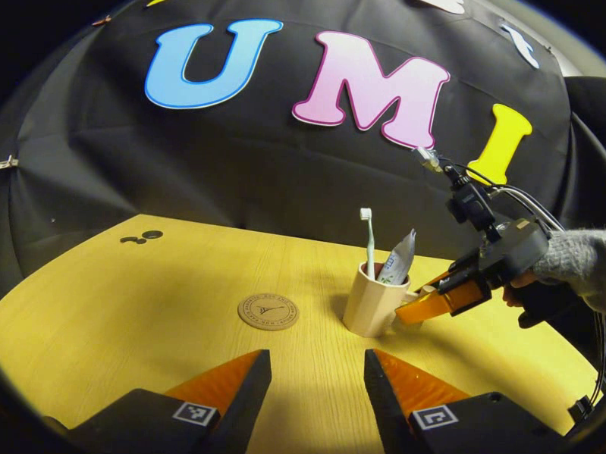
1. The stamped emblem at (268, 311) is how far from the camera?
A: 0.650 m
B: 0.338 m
B
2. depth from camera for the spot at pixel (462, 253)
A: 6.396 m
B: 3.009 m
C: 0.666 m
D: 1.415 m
C
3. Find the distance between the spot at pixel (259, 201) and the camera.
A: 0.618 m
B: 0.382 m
A
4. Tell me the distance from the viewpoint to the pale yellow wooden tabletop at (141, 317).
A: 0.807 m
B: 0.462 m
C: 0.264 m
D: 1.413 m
C
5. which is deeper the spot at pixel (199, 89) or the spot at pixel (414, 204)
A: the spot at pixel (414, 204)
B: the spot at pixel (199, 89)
A
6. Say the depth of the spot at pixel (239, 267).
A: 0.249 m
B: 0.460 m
B
